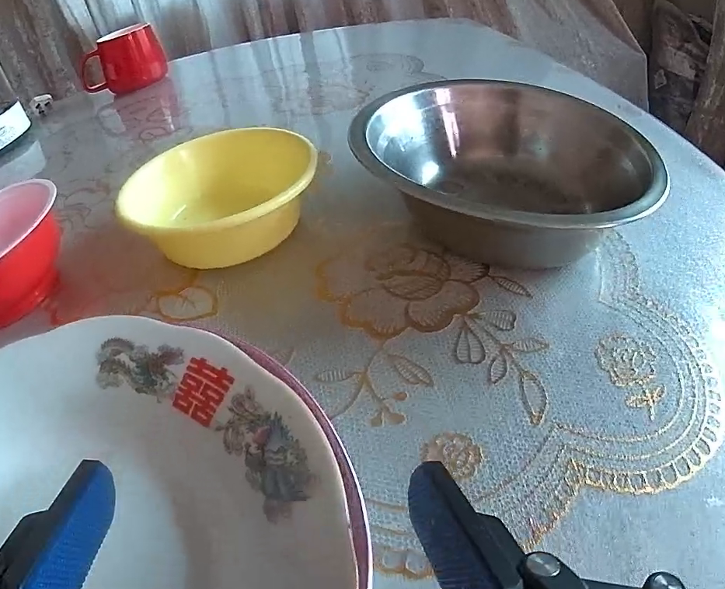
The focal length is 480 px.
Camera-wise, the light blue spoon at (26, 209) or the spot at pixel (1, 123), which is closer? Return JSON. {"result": null}
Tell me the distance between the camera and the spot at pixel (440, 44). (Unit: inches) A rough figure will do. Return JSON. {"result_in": 22}
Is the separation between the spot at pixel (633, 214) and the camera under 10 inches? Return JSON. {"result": true}
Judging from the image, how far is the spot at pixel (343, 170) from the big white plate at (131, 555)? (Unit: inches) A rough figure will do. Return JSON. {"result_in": 11}
